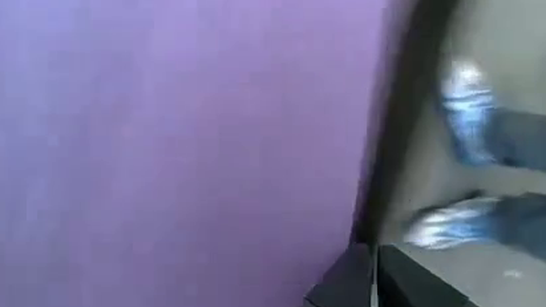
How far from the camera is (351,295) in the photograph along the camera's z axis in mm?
72

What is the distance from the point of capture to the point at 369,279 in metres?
0.080

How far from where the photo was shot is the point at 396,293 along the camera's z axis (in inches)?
2.98

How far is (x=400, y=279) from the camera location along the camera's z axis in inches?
3.06

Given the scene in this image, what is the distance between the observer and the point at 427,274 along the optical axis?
3.14 inches

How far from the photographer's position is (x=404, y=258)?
89mm
